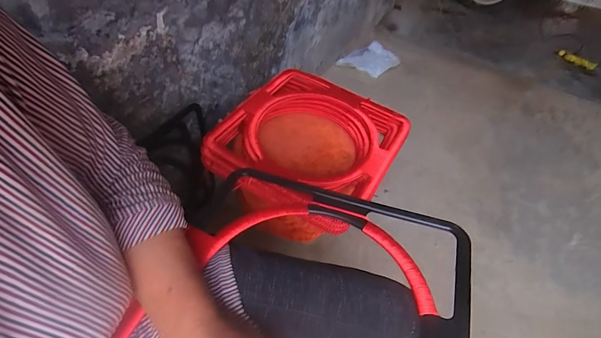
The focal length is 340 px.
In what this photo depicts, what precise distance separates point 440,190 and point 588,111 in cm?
93.2

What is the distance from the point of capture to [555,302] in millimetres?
842

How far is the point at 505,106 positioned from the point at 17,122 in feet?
4.87

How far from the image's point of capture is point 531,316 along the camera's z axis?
80.6cm

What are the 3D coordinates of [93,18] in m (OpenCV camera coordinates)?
(-0.292, -0.212, 0.474)

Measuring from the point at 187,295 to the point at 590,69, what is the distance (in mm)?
2345

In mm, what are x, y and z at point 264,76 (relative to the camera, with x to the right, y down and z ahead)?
(-103, -268, 975)

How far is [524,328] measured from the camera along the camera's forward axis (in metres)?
0.78

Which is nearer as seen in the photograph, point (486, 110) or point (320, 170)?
point (320, 170)

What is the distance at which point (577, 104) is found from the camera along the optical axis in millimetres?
1442

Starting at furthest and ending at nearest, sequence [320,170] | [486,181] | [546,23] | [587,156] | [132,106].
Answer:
1. [546,23]
2. [587,156]
3. [486,181]
4. [320,170]
5. [132,106]

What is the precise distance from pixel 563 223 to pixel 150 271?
3.811 ft

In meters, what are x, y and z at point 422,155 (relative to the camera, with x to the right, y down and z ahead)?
(0.423, -0.046, 1.163)

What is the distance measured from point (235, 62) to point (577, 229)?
42.91 inches

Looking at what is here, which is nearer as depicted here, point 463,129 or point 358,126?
point 358,126

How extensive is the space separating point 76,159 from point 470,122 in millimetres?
1349

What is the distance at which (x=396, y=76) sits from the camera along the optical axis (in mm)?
1439

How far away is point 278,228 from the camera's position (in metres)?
0.76

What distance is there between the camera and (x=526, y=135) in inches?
50.11

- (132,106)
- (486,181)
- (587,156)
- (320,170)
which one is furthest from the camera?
(587,156)

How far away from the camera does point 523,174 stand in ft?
3.72

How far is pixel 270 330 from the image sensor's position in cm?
33.4

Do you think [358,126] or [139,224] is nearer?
[139,224]
